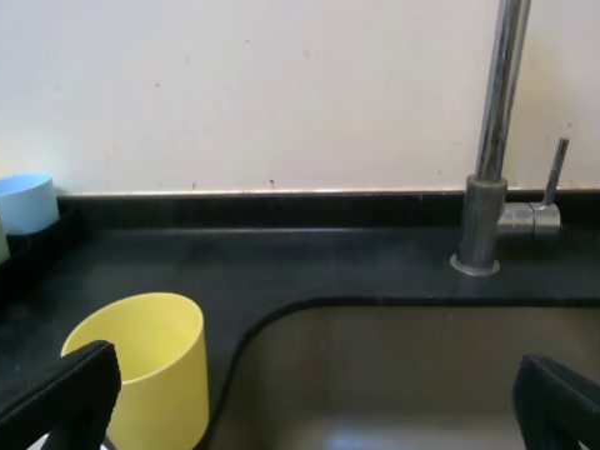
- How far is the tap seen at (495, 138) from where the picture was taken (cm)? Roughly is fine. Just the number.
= 35
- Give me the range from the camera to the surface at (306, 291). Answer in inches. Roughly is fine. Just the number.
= 15
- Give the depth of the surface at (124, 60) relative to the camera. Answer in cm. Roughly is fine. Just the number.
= 46
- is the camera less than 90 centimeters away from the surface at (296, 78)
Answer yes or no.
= yes
